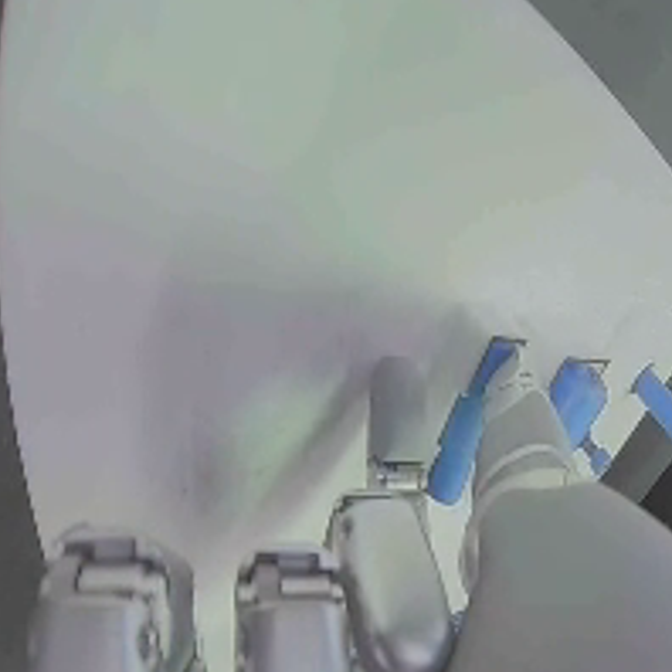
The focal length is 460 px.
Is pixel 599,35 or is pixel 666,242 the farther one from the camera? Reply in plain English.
Pixel 666,242 is more distant.
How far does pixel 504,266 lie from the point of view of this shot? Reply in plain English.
I'd estimate 13.3 centimeters.
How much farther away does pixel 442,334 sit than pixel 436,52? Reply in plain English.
My estimate is 4.5 centimeters.
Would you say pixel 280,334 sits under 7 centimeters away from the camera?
No.
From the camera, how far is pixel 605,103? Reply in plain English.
Somewhere near 11.8 centimeters.
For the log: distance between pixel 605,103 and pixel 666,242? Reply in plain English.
Around 9.6 centimeters.
